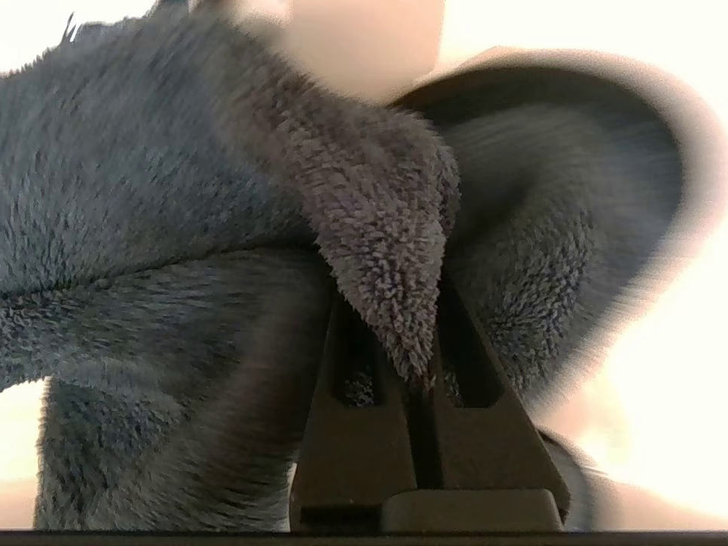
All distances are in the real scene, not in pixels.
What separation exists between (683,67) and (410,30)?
66 mm

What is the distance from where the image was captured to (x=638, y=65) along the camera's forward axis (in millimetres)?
121

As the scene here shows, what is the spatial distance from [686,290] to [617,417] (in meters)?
0.048

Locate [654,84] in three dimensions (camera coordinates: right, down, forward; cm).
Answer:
(7.2, -4.7, 12.4)

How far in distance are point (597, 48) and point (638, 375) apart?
10.0cm

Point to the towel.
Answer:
(114, 228)

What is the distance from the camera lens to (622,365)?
0.516ft

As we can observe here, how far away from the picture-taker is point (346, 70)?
12.4cm

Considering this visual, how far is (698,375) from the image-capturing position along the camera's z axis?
15.5cm

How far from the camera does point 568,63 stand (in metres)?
0.123

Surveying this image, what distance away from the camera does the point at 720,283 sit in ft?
0.469

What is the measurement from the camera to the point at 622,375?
0.158m

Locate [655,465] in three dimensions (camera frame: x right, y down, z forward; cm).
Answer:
(9.9, 6.5, 16.7)

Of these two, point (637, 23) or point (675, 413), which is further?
point (675, 413)

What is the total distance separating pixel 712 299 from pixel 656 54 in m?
0.073

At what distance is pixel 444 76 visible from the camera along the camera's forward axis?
125mm
